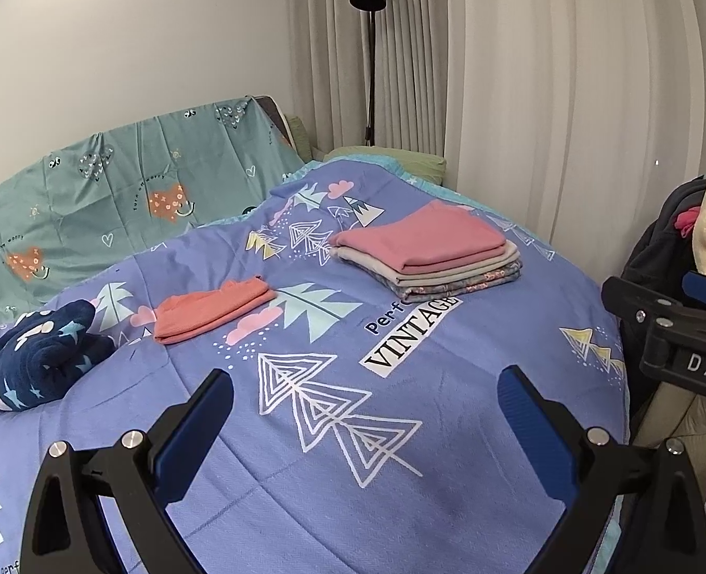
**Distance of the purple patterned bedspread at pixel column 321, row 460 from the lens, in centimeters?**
25.2 cm.

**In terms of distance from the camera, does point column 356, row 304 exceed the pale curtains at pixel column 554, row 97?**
no

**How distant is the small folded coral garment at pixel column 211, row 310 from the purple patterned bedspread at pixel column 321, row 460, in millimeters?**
Just about 288 mm.

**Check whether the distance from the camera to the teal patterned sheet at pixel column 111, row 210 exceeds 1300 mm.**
no

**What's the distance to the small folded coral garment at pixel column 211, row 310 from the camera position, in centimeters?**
Approximately 44.3 cm.

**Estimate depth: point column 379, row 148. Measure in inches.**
Looks like 43.4 in.

